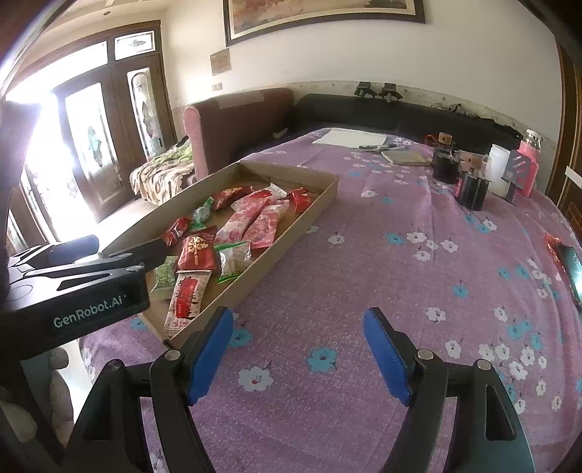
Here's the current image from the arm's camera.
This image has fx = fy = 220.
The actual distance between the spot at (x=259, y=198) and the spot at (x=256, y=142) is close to 139.2 centimetres.
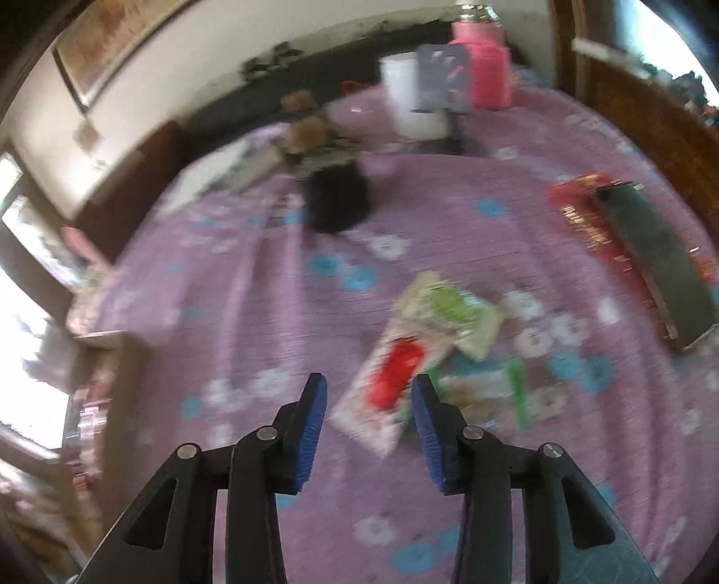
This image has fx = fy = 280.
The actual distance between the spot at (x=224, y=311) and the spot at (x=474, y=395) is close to 20.3 centimetres.
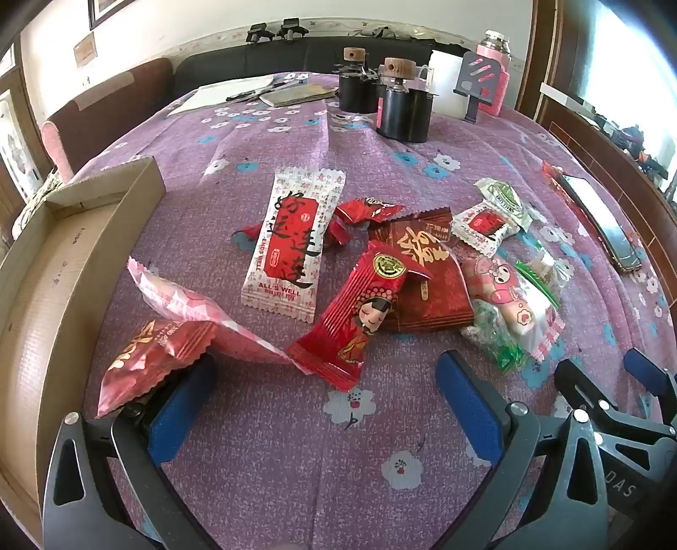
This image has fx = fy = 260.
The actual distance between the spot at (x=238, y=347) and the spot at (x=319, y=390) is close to 3.9 centimetres.
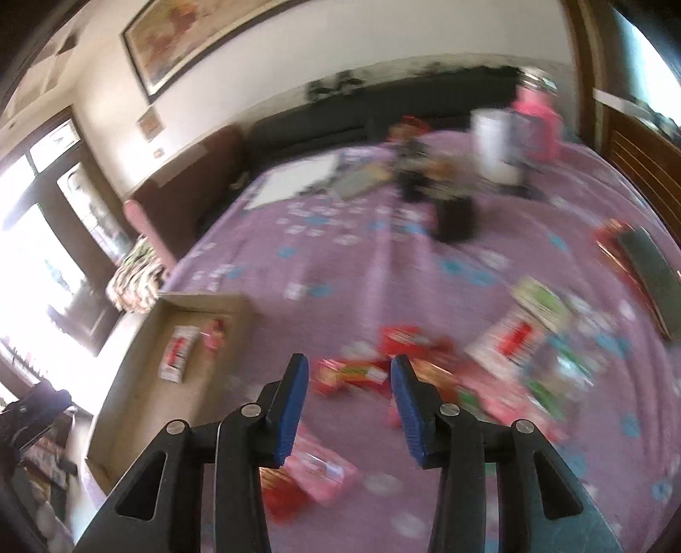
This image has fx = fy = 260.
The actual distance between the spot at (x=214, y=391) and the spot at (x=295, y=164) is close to 57.9 centimetres.
